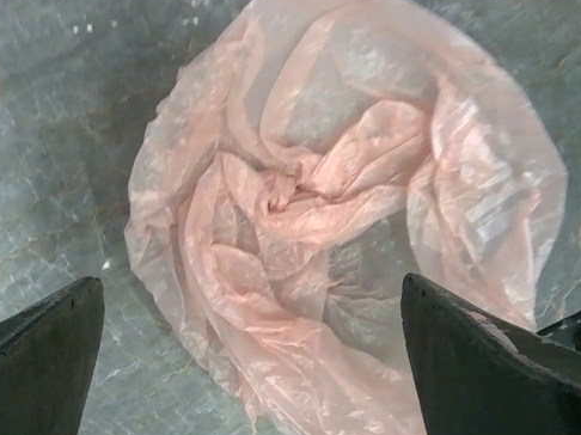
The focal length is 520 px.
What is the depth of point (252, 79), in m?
0.253
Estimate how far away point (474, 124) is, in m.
0.280
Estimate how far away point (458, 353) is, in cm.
10.7
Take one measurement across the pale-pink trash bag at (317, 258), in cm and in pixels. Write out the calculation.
Real size ≈ 22.5 cm
Edge pixels: (232, 392), (462, 33)
Size in the image = √((462 − 232)² + (392 − 33)²) = 426 px
